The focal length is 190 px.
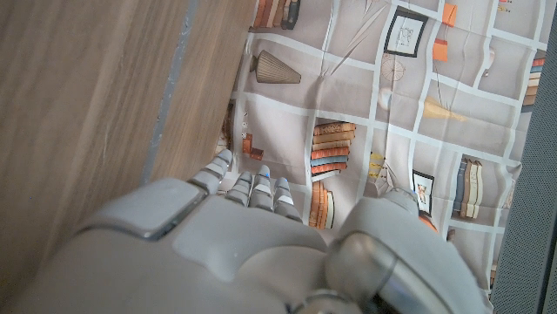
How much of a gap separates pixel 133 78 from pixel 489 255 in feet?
2.975

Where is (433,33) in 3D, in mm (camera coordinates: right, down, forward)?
(427, -339, 545)

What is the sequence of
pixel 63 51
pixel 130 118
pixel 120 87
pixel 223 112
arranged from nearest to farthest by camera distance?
pixel 63 51, pixel 120 87, pixel 130 118, pixel 223 112

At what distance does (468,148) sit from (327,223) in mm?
465

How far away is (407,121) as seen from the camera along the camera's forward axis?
1.725ft

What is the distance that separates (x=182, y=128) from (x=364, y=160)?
1.403ft

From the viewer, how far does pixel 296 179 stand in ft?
1.646

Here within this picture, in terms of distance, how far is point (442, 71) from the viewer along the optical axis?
1.774 feet

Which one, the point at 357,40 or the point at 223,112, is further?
the point at 357,40

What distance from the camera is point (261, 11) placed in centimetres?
50.6

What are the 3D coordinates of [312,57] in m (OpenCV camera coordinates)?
(0.079, -0.263, 0.517)

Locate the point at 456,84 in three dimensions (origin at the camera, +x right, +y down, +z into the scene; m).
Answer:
(0.492, -0.208, 0.547)

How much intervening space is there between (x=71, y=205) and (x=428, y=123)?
704mm

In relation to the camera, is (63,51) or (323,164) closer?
(63,51)

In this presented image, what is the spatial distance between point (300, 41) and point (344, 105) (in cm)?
19.2

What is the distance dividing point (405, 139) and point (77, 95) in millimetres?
616

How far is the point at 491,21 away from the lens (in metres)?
0.558

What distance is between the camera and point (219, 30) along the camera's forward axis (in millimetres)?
326

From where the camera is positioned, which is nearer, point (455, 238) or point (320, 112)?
point (320, 112)

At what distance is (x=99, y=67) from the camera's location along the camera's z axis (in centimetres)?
14.0

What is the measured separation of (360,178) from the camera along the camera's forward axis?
0.516 metres

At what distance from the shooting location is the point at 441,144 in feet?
1.819

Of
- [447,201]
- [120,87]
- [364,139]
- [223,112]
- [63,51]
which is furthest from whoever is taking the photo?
[447,201]
